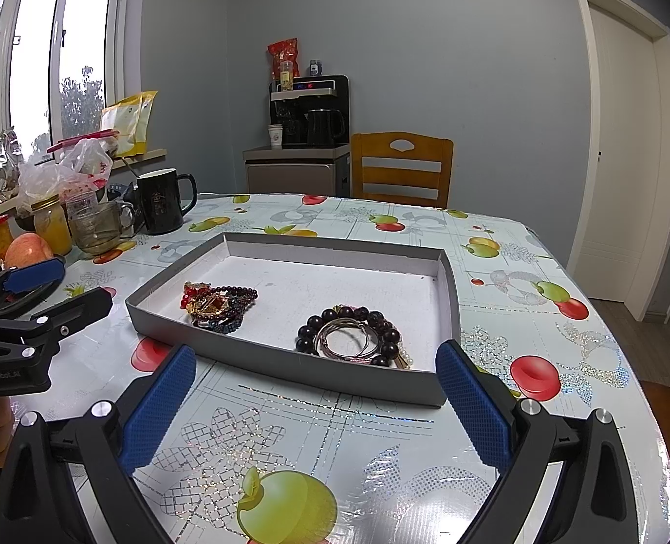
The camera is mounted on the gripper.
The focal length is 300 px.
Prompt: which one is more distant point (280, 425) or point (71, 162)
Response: Point (71, 162)

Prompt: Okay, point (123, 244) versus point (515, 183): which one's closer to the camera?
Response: Point (123, 244)

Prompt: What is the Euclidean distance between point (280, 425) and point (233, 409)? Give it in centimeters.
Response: About 3.7 cm

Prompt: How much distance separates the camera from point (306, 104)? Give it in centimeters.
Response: About 124.0 cm

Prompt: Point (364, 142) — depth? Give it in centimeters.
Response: About 113.4 cm

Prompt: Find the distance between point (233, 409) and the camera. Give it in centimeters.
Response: About 18.7 cm

